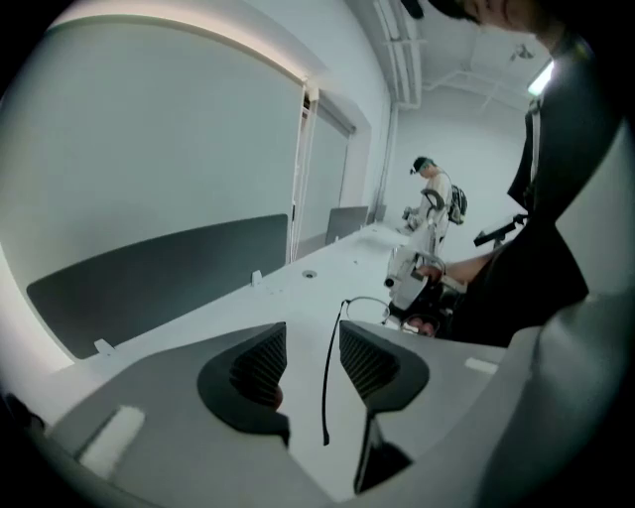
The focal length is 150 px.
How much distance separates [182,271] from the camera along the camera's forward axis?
30.0 centimetres

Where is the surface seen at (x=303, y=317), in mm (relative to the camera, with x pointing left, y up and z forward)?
(45, -196, 435)

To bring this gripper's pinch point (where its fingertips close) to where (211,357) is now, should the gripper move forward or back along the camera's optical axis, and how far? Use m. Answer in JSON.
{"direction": "back", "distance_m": 0.056}

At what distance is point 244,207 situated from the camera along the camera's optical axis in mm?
585

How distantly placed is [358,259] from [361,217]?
25.09 inches

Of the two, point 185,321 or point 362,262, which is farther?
point 362,262

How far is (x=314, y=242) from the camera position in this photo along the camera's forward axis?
3.966 feet

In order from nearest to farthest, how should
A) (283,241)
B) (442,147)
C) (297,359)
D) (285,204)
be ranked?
(297,359), (283,241), (285,204), (442,147)

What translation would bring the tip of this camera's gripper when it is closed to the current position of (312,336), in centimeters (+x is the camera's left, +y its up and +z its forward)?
(2.4, -17.5, 26.6)

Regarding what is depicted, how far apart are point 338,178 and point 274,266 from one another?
1.03 m

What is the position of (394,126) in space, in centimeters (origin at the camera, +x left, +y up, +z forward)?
(-110.7, 183.9, 163.9)

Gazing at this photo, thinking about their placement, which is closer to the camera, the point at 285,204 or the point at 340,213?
the point at 285,204

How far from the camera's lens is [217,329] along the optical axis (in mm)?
336

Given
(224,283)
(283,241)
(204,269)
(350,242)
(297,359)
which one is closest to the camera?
(297,359)

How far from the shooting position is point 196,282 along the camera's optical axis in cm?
34.4

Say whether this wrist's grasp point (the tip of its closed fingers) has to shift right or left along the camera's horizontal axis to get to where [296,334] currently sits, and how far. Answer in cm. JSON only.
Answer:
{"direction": "left", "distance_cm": 6.7}

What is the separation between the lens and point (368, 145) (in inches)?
47.34

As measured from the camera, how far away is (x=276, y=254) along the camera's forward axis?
58.1 cm

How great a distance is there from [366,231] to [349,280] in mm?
895

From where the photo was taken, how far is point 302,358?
31.5 centimetres

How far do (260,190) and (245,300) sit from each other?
47.2 centimetres

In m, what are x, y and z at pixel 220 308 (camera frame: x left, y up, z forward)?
(0.302, -0.172, 0.403)

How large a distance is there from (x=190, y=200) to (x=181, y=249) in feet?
0.72

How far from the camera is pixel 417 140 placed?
5.239 ft

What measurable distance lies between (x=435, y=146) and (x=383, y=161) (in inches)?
31.41

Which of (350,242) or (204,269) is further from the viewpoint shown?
(350,242)

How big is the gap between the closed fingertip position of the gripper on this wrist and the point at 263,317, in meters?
0.37
